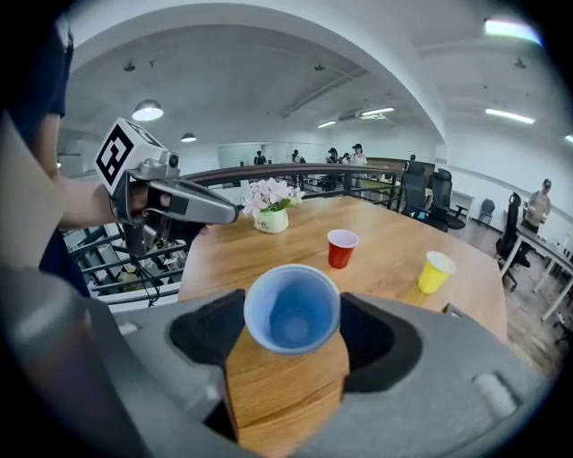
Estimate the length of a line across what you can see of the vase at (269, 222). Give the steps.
Actual span ≈ 12.4 cm
Opposite edges: (254, 225), (288, 219)
Span in pixels = √((288 − 254)² + (225 − 219)²) = 35 px
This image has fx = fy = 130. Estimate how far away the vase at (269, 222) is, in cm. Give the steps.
Distance = focal length × actual span / span in pixels = 130 × 12.4 / 35 = 46.1 cm
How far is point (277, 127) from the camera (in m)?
5.00
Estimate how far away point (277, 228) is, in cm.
47.2
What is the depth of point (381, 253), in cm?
35.7
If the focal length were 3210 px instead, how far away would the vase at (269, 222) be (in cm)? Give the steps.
Distance = focal length × actual span / span in pixels = 3210 × 12.4 / 35 = 1137.3 cm
